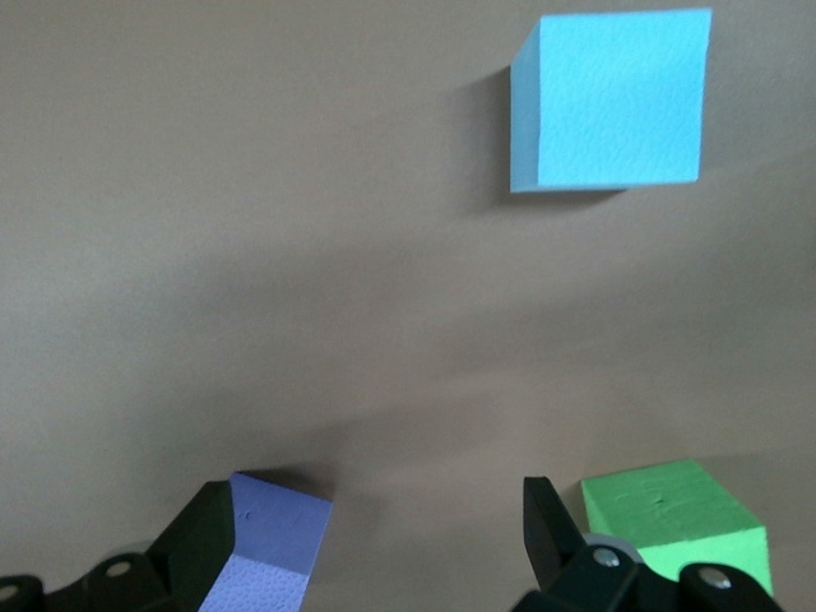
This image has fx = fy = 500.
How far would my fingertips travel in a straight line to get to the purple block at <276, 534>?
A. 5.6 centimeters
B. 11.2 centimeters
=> B
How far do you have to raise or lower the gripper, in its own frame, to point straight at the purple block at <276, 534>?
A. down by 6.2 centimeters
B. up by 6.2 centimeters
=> A
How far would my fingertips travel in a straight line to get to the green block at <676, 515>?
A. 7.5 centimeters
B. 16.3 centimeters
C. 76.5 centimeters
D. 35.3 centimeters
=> B
